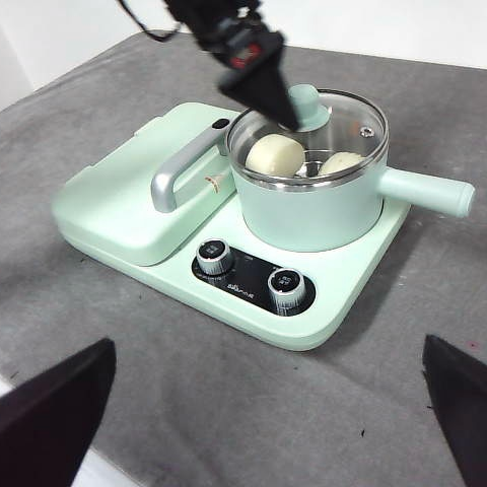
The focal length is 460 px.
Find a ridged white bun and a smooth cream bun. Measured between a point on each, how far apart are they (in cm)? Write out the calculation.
Ridged white bun: pixel (341, 162), depth: about 42.9 cm
Smooth cream bun: pixel (274, 156), depth: about 46.0 cm
Offset across the image: about 6.4 cm
Depth offset = 46.0 - 42.9 = 3.1 cm
Straight-line distance = sqrt(offset across the image^2 + depth offset^2) = sqrt(6.4^2 + 3.1^2) = 7.1 cm
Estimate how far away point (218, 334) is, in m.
0.462
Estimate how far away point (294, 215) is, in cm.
41.9
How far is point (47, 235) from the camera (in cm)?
60.9
